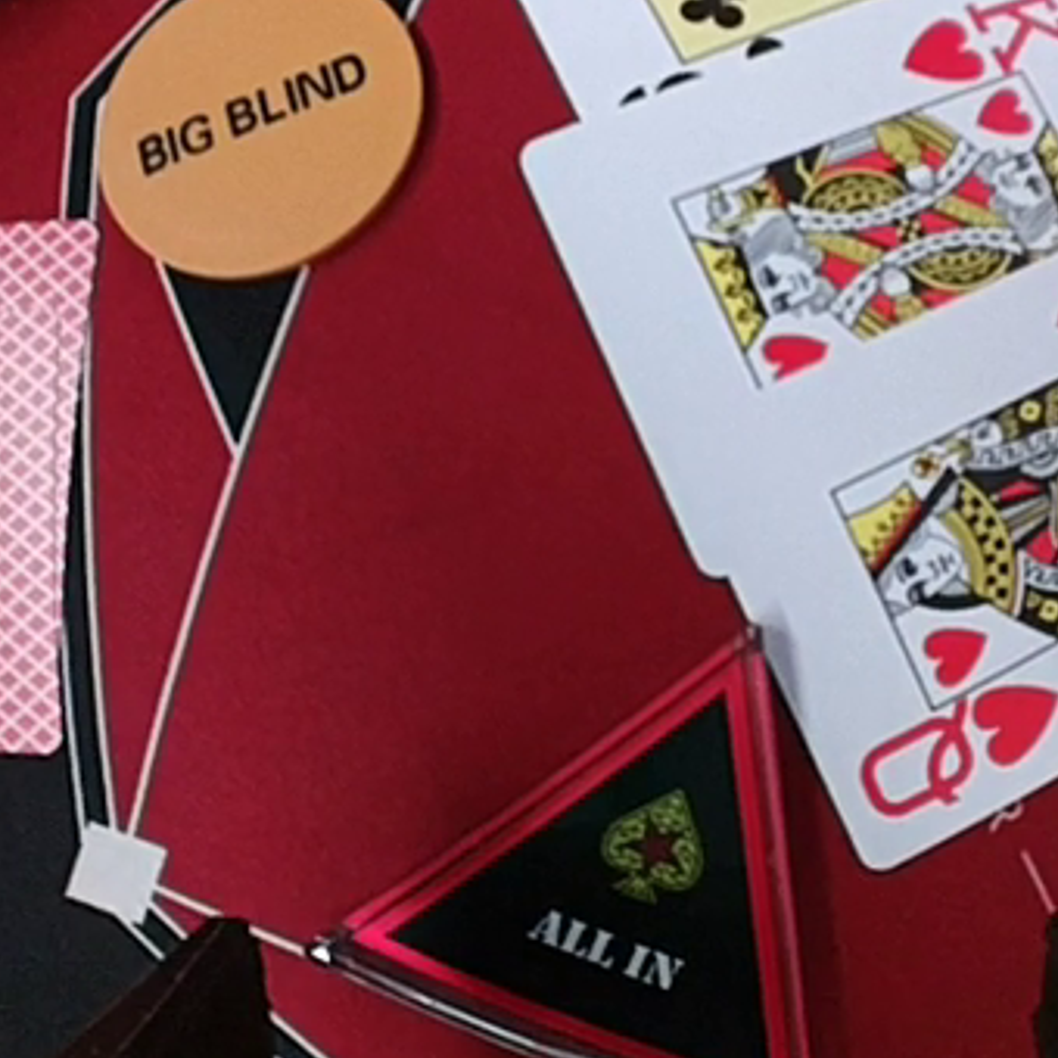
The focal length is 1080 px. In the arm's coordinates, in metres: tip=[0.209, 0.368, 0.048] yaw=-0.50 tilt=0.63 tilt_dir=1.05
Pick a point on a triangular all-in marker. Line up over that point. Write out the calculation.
Triangular all-in marker: at (614, 925)
Where the gripper would land: (652, 906)
Error right in the picture ≈ -0.005 m
Error up in the picture ≈ -0.003 m
Picture right, in the arm's axes = (cos(yaw), sin(yaw)) = (cos(-0.50), sin(-0.50)) = (0.878, -0.479)
Picture up, in the arm's axes = (-sin(yaw), cos(yaw)) = (0.479, 0.878)
Move = error right × picture right + error up × picture up = -0.005 × (0.878, -0.479) + (-0.003) × (0.479, 0.878) = (-0.006, 0.000) m
Goal = tip + move = (0.209, 0.368) + (-0.006, 0.000) = (0.203, 0.368) m
Distance to move = √((-0.006)² + 0.000²) = 0.006 m
Lined up before the move (within 0.02 m)? 0.006 < 0.02, so yes
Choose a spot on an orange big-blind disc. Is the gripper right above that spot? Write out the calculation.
Orange big-blind disc: at (259, 132)
Where the gripper would land: (652, 906)
Error right in the picture ≈ -0.054 m
Error up in the picture ≈ 0.101 m
Picture right, in the arm's axes = (cos(yaw), sin(yaw)) = (cos(-0.50), sin(-0.50)) = (0.878, -0.479)
Picture up, in the arm's axes = (-sin(yaw), cos(yaw)) = (0.479, 0.878)
Move = error right × picture right + error up × picture up = -0.054 × (0.878, -0.479) + 0.101 × (0.479, 0.878) = (0.001, 0.115) m
Goal = tip + move = (0.209, 0.368) + (0.001, 0.115) = (0.210, 0.483) m
Distance to move = √(0.001² + 0.115²) = 0.115 m
Lined up (within 0.02 m)? 0.115 ≥ 0.02, so no
